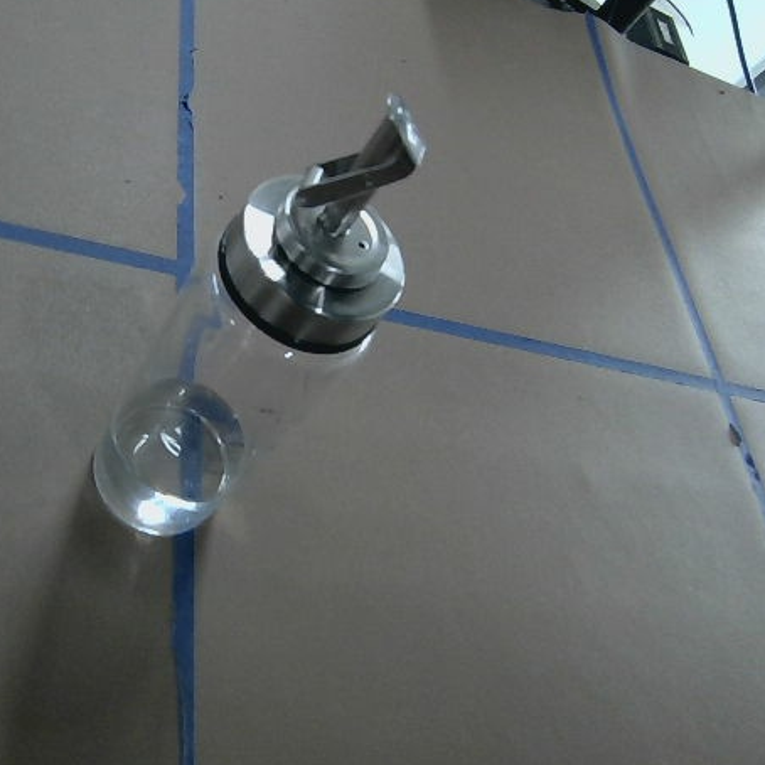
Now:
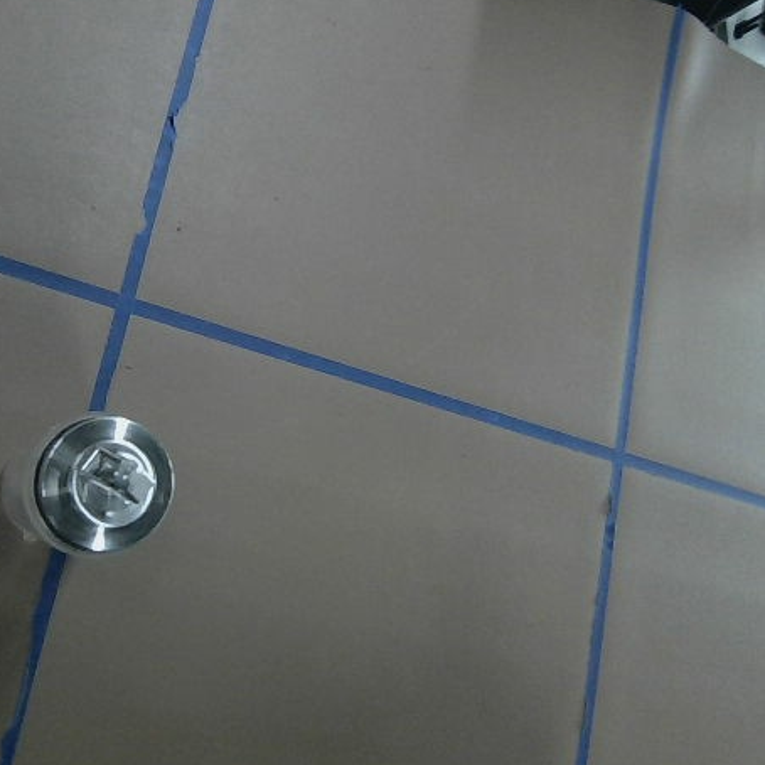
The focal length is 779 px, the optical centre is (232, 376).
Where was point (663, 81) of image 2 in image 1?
[600, 70]
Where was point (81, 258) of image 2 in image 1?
[128, 228]
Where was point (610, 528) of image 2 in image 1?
[748, 458]
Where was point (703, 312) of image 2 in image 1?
[726, 250]
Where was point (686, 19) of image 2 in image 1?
[597, 22]
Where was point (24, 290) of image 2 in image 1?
[73, 262]
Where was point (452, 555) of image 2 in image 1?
[613, 504]
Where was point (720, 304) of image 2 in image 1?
[736, 242]
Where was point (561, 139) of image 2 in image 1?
[540, 113]
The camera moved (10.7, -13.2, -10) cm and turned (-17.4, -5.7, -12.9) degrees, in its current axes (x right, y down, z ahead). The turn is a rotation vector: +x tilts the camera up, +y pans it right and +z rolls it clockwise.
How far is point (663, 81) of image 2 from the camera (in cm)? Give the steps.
In image 1: (600, 70)
Lens distortion: small
Corrected for the turn = (600, 70) rotated by (17.4, 5.7, 12.9) degrees = (885, -150)
Shift in y = -150 − 81 = -231 px
Pixels from centre = -150 − 376 = -526 px
Depth = (focal length × move down − pixels from centre × move ahead) / shift = (779 × (-13.2) − (-526) × (-10)) / (-231) = (-10282.8 − 5260) / (-231) = -15542.8 / (-231) = 67.3 cm
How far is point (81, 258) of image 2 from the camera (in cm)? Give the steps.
In image 1: (128, 228)
Lens distortion: small
Corrected for the turn = (128, 228) rotated by (17.4, 5.7, 12.9) degrees = (267, -51)
Shift in y = -51 − 258 = -309 px
Pixels from centre = -51 − 376 = -427 px
Depth = (focal length × move down − pixels from centre × move ahead) / shift = (779 × (-13.2) − (-427) × (-10)) / (-309) = (-10282.8 − 4270) / (-309) = -14552.8 / (-309) = 47.1 cm
